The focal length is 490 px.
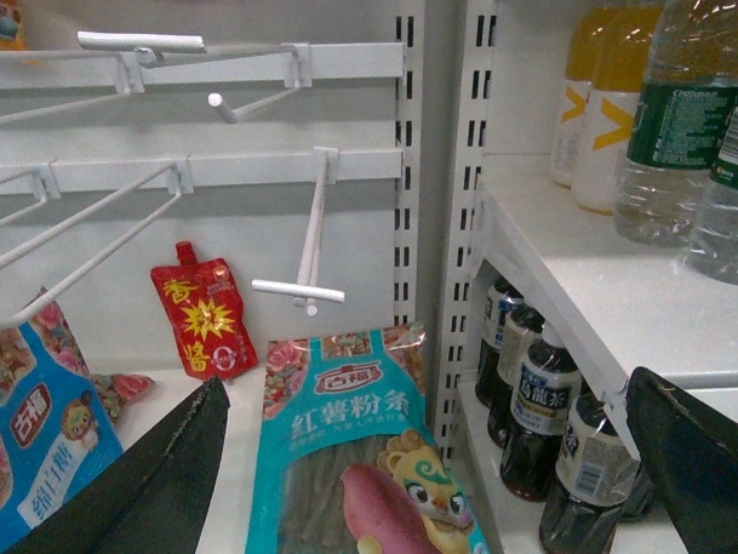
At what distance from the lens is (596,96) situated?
0.397 metres

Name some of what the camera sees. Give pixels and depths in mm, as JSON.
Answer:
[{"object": "snack bags", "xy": [359, 462], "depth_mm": 433}]

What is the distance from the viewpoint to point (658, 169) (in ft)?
1.128

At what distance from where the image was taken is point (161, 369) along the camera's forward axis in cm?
63.6

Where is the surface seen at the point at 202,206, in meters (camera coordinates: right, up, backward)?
(-0.181, 0.076, -0.536)

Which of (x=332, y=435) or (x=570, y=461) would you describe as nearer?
(x=570, y=461)

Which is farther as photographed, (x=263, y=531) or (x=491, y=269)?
(x=491, y=269)

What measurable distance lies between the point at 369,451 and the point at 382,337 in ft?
0.630

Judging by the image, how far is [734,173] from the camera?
0.293m

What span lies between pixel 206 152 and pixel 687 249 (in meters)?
0.436

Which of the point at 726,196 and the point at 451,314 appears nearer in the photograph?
the point at 726,196

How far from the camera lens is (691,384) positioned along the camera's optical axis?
0.240 meters

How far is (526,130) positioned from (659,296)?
27.6cm

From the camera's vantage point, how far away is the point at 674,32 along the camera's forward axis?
31.4 cm

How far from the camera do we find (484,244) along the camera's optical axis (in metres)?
0.525

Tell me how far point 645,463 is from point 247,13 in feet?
1.589

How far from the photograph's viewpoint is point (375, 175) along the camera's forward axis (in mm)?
511

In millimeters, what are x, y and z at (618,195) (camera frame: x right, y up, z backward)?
(197, 64, -381)
